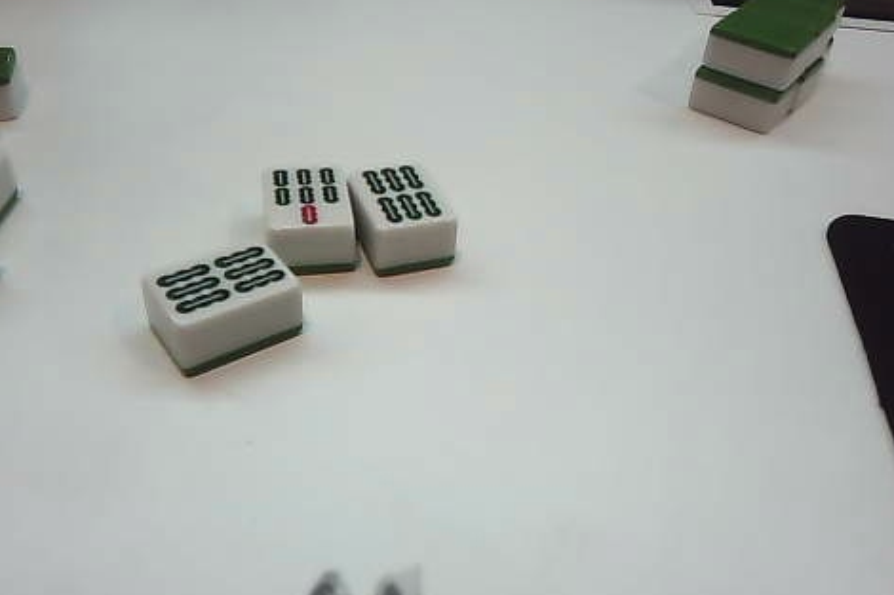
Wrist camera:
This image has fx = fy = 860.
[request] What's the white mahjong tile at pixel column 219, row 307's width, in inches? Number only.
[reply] 1.9
